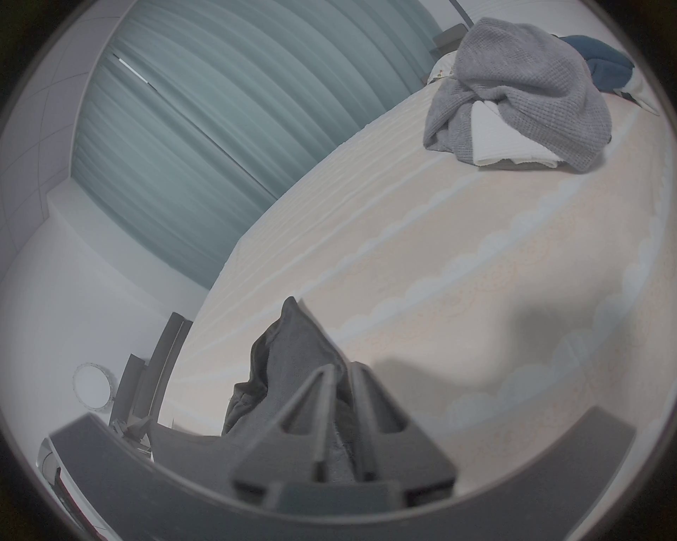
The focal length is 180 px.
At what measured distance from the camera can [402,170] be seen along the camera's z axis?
234 mm

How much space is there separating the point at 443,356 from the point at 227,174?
1606 mm

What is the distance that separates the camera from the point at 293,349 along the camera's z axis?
149 millimetres

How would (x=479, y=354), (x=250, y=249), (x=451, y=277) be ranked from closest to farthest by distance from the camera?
1. (x=479, y=354)
2. (x=451, y=277)
3. (x=250, y=249)

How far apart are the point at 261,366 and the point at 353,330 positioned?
10.7cm

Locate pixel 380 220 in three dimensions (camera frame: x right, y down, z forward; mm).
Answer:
(47, -57, 200)

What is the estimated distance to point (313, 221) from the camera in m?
0.347

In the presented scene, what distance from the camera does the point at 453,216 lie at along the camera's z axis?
5.24 inches

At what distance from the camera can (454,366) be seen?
0.260 ft

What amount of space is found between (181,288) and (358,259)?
2586mm

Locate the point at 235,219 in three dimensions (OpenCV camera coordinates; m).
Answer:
(-0.893, -0.446, 1.423)

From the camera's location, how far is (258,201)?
1311 millimetres

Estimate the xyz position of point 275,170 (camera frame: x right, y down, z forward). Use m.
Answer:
(-0.449, -0.709, 1.158)

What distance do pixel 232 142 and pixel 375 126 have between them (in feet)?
3.379

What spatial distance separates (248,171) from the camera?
1.154 metres

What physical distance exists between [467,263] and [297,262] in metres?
0.232

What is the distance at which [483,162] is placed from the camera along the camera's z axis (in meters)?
0.124

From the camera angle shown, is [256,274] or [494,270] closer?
[494,270]

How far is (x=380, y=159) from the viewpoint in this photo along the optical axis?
0.323 meters

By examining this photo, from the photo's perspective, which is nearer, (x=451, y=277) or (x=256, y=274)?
(x=451, y=277)

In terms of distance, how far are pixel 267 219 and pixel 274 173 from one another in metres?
0.580

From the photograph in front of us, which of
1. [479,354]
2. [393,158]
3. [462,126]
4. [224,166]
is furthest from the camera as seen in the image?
[224,166]

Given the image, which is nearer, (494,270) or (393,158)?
(494,270)
